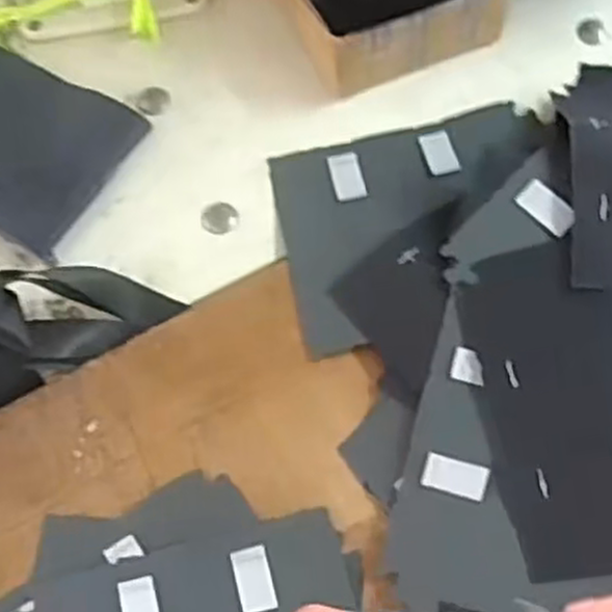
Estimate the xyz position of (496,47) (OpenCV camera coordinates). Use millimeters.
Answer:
(151, -201, 654)

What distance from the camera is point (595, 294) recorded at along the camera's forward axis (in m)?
0.486

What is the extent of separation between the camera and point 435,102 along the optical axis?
62.9 centimetres

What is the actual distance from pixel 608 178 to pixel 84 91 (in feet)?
1.284

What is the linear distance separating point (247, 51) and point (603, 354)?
0.372 meters

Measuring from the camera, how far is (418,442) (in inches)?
19.24

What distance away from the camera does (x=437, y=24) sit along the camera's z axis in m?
0.595

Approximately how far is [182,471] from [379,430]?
0.127 meters

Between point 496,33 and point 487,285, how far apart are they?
231 mm

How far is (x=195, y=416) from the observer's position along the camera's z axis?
522mm

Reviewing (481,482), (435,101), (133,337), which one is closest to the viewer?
(481,482)

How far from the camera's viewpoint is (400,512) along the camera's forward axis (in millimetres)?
473

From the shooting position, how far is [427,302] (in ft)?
1.703

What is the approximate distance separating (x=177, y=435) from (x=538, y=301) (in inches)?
9.52

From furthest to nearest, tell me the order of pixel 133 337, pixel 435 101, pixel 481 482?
1. pixel 435 101
2. pixel 133 337
3. pixel 481 482

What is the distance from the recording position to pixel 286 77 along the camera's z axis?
0.656 meters

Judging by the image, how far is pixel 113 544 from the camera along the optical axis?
1.613ft

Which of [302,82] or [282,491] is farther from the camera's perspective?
[302,82]

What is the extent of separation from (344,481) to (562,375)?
0.147 meters

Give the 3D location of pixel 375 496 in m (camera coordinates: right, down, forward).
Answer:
(0.043, 0.118, 0.489)

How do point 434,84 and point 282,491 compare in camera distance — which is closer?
point 282,491

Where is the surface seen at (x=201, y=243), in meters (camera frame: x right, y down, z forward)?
(-0.074, -0.042, 0.592)

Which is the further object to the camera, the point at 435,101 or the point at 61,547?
the point at 435,101
